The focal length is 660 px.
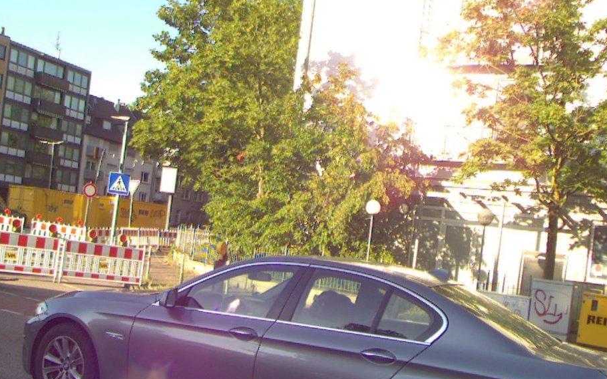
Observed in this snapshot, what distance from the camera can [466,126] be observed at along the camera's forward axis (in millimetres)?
16293

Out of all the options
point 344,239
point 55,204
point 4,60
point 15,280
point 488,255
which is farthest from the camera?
point 4,60

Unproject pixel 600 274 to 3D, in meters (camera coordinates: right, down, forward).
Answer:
(8.13, 2.27, 18.18)

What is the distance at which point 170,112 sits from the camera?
23369mm

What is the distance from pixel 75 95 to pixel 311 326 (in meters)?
78.3

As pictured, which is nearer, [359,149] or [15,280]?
[15,280]

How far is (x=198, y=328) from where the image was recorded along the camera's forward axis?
15.0 ft

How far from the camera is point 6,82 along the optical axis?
226 feet

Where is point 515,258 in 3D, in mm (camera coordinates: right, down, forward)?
(6110, 1959, 19096)

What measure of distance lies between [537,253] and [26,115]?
66.0 meters

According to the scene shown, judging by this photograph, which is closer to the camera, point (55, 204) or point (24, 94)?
point (55, 204)

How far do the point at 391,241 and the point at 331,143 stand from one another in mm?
4520

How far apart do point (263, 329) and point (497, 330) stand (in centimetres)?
150

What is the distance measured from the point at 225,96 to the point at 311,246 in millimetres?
5907

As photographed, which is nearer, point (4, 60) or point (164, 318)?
point (164, 318)

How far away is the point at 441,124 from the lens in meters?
23.9

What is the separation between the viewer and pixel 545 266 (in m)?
16.6

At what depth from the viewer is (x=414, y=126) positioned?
68.6 feet

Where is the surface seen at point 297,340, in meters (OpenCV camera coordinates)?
(-0.04, 0.95, 4.19)

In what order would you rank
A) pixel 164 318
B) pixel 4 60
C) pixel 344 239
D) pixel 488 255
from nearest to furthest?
pixel 164 318, pixel 344 239, pixel 488 255, pixel 4 60

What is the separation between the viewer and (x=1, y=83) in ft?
223

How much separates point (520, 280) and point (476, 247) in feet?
9.74

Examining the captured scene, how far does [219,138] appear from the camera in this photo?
21712mm
